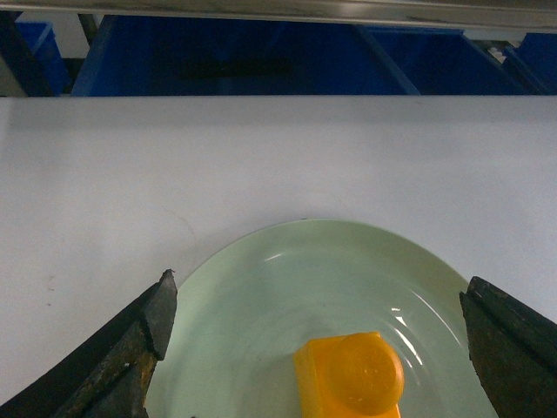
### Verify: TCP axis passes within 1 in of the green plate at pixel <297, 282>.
no

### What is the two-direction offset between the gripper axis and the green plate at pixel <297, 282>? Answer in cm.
left: 0.2 cm, down: 5.4 cm

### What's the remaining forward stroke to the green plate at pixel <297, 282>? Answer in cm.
6.8 cm

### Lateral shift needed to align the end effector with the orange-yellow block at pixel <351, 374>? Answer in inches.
right: 0.5 in

